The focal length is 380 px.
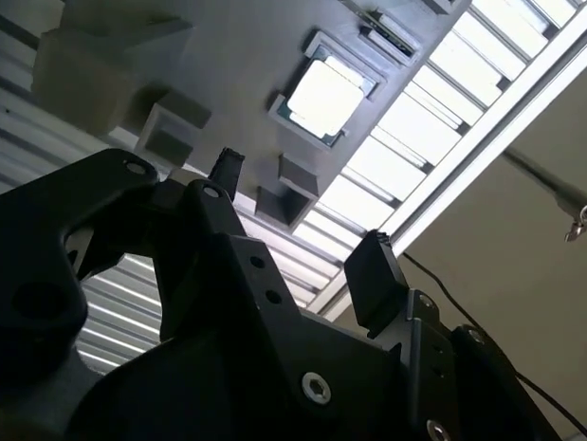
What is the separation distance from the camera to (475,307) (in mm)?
1533

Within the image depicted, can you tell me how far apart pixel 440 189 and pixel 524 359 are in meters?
1.820

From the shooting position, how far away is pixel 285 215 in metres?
0.293

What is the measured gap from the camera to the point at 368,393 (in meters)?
0.075

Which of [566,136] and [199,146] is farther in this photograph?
[566,136]

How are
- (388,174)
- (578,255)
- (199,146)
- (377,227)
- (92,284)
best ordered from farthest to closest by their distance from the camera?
(578,255), (92,284), (377,227), (388,174), (199,146)

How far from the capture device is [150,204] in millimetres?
96

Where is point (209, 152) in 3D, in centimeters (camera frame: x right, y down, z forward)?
(-6.5, -5.3, 29.0)

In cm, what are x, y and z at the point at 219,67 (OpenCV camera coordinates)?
(-5.1, -10.5, 25.7)

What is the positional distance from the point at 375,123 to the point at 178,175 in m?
0.199

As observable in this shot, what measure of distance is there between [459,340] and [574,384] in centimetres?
233.4

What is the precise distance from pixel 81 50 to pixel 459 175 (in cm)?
28.0

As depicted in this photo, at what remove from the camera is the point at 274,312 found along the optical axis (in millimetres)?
73

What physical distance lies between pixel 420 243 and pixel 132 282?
1172 mm

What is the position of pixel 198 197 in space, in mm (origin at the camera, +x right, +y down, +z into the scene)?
(-26, -6, 102)

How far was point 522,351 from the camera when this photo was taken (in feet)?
5.535

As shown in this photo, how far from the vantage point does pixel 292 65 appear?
0.843 ft

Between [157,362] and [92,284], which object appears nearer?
[157,362]

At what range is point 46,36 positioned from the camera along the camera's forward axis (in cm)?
12.1

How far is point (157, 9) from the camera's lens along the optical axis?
23.8 cm

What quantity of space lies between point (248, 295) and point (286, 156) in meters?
0.227

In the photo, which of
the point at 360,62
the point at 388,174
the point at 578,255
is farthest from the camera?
the point at 578,255
